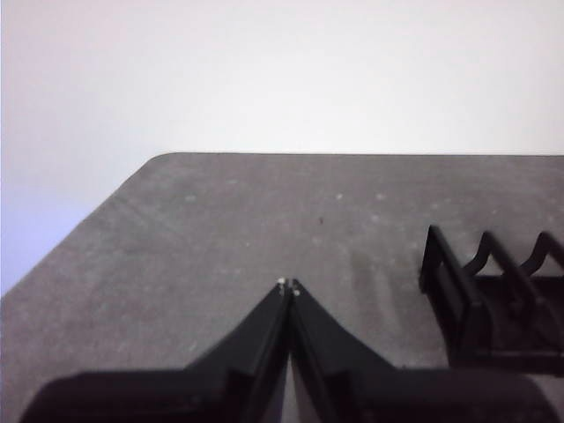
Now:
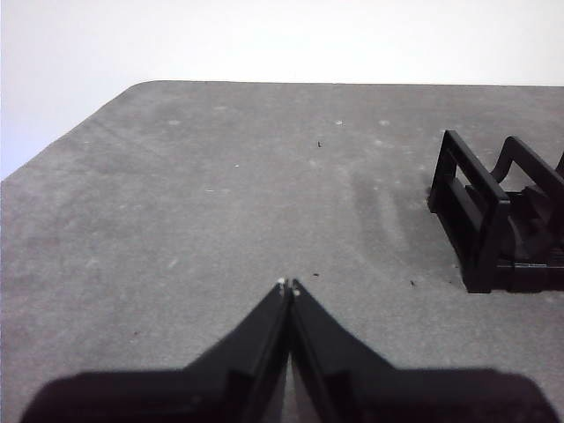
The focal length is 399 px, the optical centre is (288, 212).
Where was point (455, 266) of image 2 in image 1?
[442, 350]
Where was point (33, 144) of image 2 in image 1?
[56, 208]
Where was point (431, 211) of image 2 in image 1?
[422, 291]
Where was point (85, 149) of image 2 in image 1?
[111, 228]
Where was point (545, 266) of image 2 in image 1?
[518, 354]
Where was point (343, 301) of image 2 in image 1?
hidden
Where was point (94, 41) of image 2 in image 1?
[118, 119]
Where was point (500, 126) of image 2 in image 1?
[486, 200]
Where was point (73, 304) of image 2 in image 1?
hidden
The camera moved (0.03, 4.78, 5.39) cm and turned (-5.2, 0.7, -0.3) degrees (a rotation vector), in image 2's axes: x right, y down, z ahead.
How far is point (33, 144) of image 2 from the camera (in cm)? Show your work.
Same point in image 1: (56, 208)
Lens distortion: small
Without the rotation = (56, 208) rotated by (5.2, -0.7, 0.3) degrees = (48, 170)
Shift in y = 170 - 144 = 26 px
Pixels from centre = 170 - 212 = -42 px
Depth = (focal length * move down - pixels from centre * move ahead) / shift = (399 * 4.78 - (-42) * 5.39) / 26 = (1907.22 - (-226.38)) / 26 = 2133.6 / 26 = 82.1 cm
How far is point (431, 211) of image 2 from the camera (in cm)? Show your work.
Same point in image 1: (422, 291)
Lens distortion: small
Without the rotation = (422, 291) rotated by (5.2, -0.7, 0.3) degrees = (414, 254)
Shift in y = 254 - 211 = 43 px
Pixels from centre = 254 - 212 = 42 px
Depth = (focal length * move down - pixels from centre * move ahead) / shift = (399 * 4.78 - 42 * 5.39) / 43 = (1907.22 - 226.38) / 43 = 1680.84 / 43 = 39.1 cm
